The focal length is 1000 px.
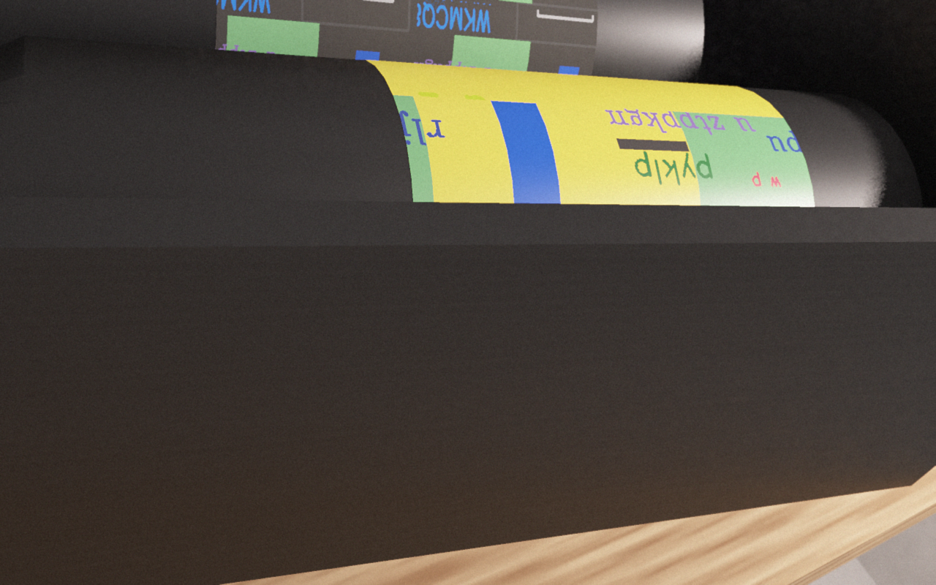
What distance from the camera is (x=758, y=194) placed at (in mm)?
260

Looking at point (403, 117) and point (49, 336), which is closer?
point (49, 336)

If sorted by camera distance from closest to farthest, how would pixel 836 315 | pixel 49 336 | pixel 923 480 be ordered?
pixel 49 336
pixel 836 315
pixel 923 480

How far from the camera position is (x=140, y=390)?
0.17m

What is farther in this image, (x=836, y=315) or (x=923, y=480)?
(x=923, y=480)

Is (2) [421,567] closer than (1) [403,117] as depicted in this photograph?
No

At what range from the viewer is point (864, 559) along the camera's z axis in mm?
1299

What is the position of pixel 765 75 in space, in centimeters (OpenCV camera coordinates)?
(11.1, -8.1, 37.4)

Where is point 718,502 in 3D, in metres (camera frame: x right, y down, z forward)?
(0.073, 0.061, 0.290)

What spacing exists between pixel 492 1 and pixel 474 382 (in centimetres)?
13.9

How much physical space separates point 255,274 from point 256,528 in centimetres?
8.7

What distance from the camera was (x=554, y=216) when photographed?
0.17 m

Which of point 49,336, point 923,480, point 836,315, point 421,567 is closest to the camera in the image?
point 49,336

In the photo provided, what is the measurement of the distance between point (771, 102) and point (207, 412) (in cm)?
18.5

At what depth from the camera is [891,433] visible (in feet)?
0.94

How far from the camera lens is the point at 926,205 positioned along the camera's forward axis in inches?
12.19

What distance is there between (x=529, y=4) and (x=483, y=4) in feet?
0.05

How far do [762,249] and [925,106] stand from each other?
0.508 feet

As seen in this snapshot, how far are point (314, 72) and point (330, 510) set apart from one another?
0.10m

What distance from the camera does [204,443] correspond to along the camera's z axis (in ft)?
0.61

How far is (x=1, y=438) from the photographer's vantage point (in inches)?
6.62

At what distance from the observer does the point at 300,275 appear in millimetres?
157

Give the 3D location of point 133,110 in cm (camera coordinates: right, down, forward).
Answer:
(-6.8, -3.7, 20.2)
